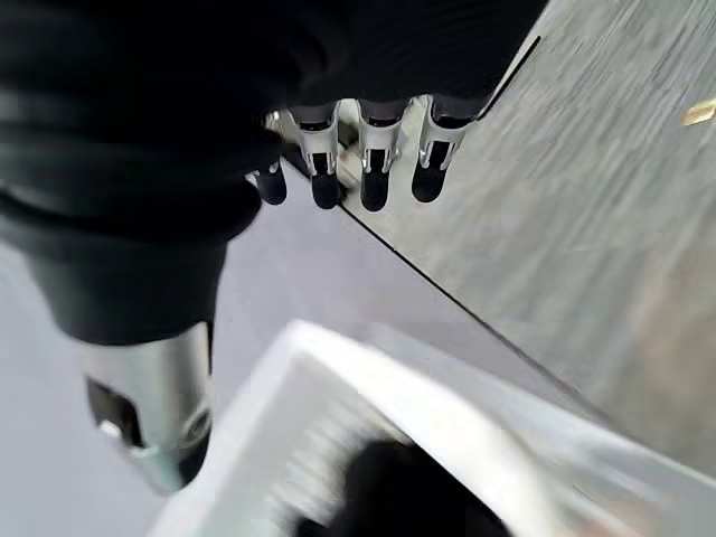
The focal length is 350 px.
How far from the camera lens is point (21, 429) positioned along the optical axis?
1.365 feet

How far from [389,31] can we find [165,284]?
61mm

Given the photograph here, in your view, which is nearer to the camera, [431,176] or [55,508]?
[431,176]

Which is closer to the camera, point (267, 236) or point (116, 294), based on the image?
point (116, 294)

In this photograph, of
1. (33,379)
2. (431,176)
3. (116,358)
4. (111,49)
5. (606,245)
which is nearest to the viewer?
(111,49)

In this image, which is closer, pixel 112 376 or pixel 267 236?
pixel 112 376

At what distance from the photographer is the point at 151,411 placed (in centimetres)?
7.8

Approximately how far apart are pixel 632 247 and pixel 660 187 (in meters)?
0.21

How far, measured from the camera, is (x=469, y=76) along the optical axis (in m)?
0.08

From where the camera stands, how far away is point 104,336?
0.06 meters

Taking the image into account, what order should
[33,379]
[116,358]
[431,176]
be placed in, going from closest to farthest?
[116,358]
[431,176]
[33,379]

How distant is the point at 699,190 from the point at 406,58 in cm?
130.0

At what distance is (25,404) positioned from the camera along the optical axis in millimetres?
417

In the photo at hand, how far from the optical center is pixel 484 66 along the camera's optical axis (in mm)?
78

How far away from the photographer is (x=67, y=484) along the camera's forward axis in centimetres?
43.1

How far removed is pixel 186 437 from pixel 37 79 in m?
0.08

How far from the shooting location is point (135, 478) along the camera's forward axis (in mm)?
444

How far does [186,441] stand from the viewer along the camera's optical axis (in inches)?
3.59

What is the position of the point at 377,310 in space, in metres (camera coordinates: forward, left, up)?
(0.500, -0.052, -0.035)

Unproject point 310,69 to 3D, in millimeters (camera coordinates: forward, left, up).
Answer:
(63, 5, 38)

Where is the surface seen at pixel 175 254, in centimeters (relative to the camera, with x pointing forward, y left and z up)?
(6.0, 2.8, 0.5)

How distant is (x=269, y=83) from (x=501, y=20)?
0.05m

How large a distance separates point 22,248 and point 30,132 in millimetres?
19
